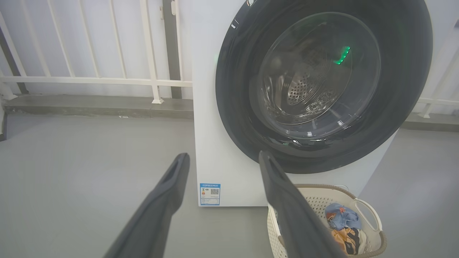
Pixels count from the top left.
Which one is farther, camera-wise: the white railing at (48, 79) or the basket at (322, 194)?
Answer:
the white railing
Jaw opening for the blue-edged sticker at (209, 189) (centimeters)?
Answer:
6.7 centimeters
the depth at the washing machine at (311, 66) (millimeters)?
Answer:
437 millimeters
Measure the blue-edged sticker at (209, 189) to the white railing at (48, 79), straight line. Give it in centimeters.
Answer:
150.8 centimeters
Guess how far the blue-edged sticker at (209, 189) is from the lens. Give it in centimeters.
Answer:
58.8 centimeters
